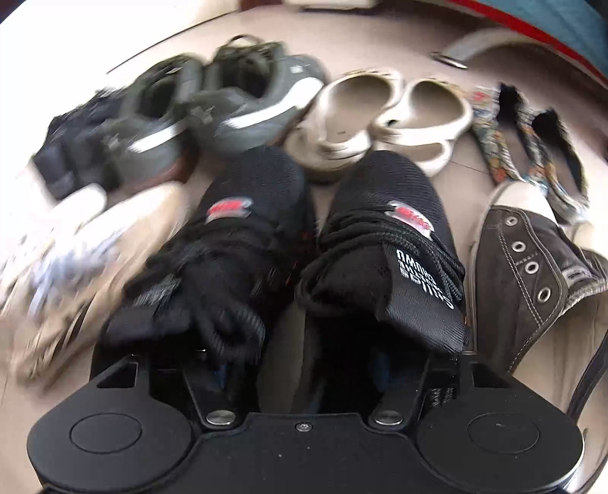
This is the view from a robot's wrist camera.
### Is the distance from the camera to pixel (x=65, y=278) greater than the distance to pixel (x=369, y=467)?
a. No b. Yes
b

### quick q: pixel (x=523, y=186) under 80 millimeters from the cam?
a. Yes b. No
b

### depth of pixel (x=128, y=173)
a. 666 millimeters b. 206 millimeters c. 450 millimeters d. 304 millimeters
b

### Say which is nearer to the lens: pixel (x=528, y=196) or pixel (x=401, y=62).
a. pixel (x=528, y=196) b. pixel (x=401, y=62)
a

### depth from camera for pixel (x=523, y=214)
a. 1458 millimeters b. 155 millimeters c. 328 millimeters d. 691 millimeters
b

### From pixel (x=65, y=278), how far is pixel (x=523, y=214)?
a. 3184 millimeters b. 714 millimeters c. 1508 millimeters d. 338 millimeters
d

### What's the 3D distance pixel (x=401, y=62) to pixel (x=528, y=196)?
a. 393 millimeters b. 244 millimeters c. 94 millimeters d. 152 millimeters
a

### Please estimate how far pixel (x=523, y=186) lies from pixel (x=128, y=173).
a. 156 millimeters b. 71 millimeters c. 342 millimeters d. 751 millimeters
c

